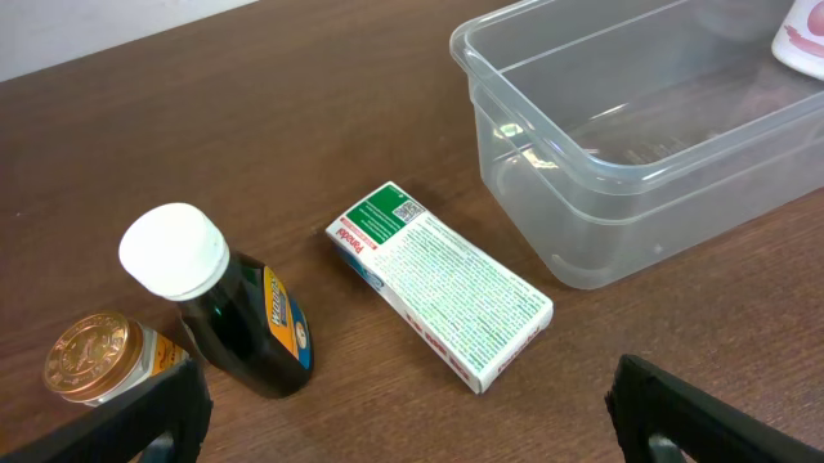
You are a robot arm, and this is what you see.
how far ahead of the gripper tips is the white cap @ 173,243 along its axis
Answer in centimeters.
About 5.1cm.
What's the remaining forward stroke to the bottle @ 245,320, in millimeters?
Estimated 61mm.
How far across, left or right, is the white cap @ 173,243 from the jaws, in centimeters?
7.9cm left, more or less.
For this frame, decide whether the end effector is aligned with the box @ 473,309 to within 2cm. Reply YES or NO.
NO.
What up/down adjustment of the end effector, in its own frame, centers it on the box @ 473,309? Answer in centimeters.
The up/down offset of the box @ 473,309 from the tool axis, in the gripper's frame, is 4.8cm down.
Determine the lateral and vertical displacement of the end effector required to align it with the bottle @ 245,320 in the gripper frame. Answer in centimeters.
To center the bottle @ 245,320 on the tool axis, the gripper moves 6.6cm left and 3.1cm down.
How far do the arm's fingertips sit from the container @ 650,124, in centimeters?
27.9cm.
